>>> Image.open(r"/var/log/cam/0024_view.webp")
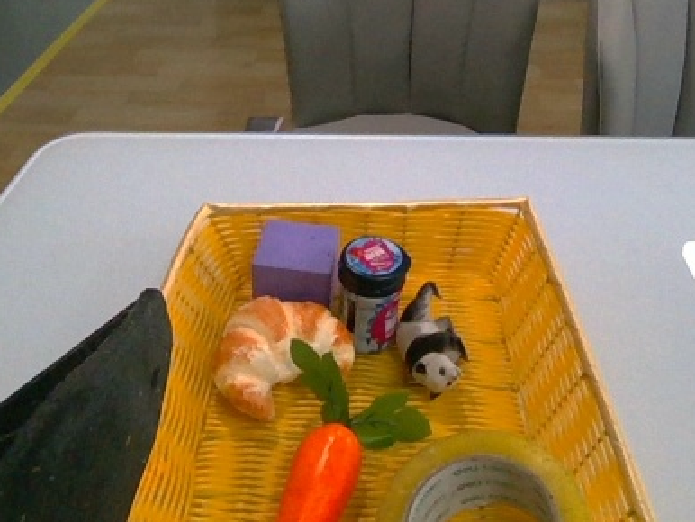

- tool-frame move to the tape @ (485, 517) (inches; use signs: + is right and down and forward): 2.0, 12.8, 7.4
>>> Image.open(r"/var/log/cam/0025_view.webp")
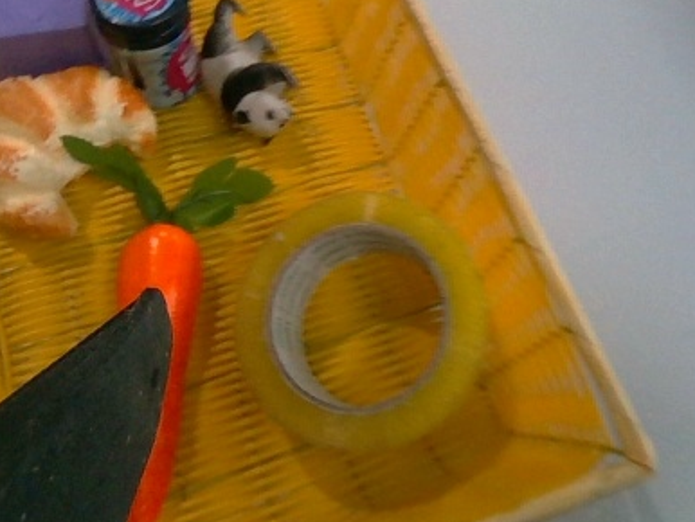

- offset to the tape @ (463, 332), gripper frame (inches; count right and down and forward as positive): 0.9, 5.4, 5.7
